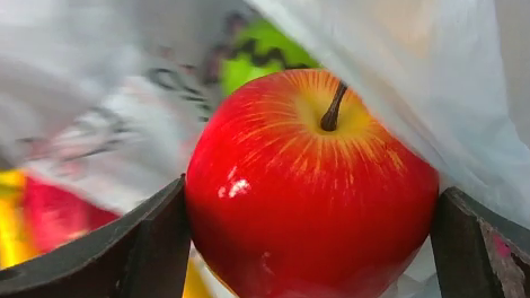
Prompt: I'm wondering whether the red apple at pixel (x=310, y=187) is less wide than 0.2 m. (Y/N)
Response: Y.

